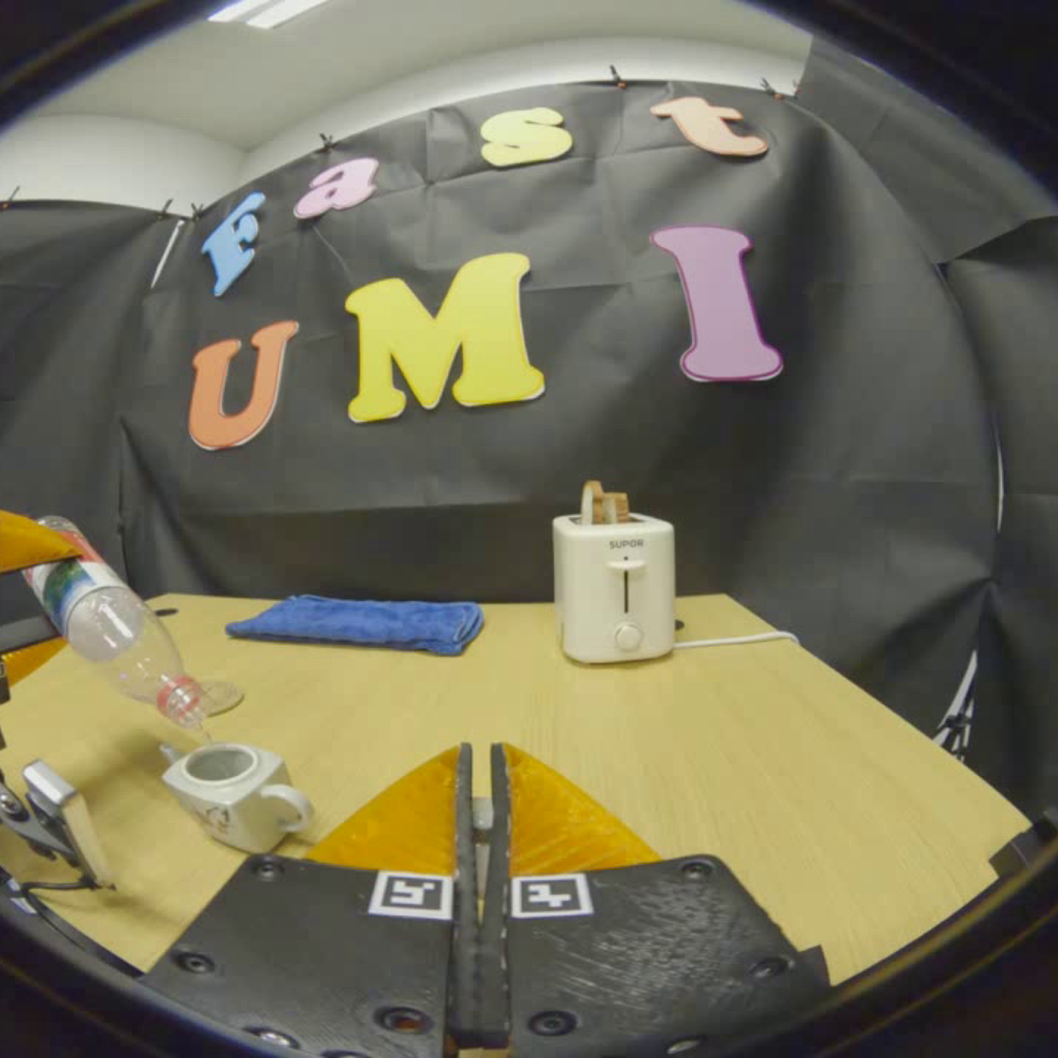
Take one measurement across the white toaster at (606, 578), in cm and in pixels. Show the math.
Actual size ≈ 12.3 cm
Opposite edges: (555, 580), (674, 577)
Size in the image = √((674 - 555)² + (580 - 577)²) = 119 px
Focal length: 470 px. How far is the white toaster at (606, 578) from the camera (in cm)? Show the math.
Distance = focal length · actual size / size in the image = 470 · 12.3 / 119 = 48.6 cm
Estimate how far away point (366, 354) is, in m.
0.761
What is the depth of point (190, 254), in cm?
91.3
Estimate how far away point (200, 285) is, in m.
0.901
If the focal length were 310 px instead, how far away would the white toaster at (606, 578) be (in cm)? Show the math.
Distance = focal length · actual size / size in the image = 310 · 12.3 / 119 = 32.0 cm
